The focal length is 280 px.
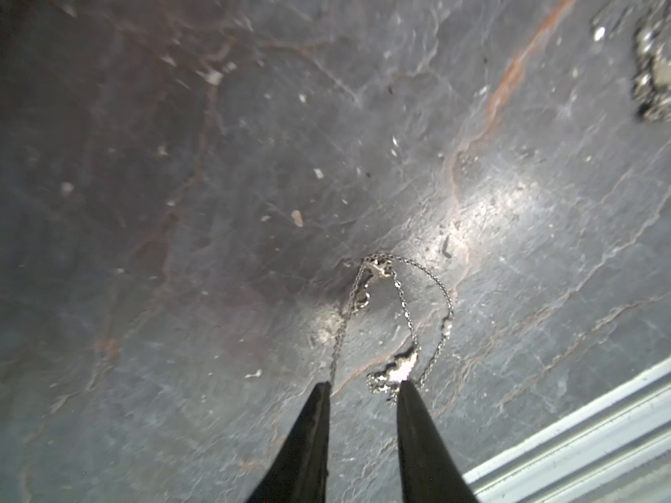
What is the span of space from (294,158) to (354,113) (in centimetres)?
2.7

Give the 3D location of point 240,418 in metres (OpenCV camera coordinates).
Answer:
(-0.046, 0.078, 0.148)

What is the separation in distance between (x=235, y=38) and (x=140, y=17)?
0.03 meters

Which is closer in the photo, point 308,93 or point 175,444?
point 308,93

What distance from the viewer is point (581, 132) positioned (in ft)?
0.32

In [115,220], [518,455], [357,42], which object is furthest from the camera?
[518,455]

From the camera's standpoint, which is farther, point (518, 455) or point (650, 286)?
point (518, 455)

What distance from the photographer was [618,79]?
9.2 cm

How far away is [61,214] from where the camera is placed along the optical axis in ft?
0.40

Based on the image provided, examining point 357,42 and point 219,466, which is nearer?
point 357,42

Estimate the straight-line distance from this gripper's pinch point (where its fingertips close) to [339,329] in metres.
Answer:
0.04

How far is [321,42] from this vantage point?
0.10m

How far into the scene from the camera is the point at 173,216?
0.390 ft

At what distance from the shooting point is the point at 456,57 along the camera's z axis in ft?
0.31

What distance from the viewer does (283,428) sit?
0.15 m

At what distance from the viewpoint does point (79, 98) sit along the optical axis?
0.11m

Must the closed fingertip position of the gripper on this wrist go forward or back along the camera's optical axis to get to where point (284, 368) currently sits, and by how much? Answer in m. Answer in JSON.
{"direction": "forward", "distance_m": 0.041}

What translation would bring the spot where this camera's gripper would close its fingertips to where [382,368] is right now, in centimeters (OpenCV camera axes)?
(1.3, 0.4, 3.8)

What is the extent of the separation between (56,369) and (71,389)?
0.036ft

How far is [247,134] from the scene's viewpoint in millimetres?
108

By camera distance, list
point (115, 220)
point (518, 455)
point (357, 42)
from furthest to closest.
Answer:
point (518, 455) > point (115, 220) > point (357, 42)

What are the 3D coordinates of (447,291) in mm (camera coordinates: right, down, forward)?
(50, 16, 121)

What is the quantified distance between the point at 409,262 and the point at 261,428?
0.358 feet

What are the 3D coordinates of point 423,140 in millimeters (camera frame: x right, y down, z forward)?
(34, -40, 103)

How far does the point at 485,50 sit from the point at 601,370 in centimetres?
14.9

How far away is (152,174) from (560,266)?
172mm

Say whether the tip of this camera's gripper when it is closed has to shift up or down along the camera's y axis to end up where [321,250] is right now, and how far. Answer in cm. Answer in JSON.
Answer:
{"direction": "up", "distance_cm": 4.8}
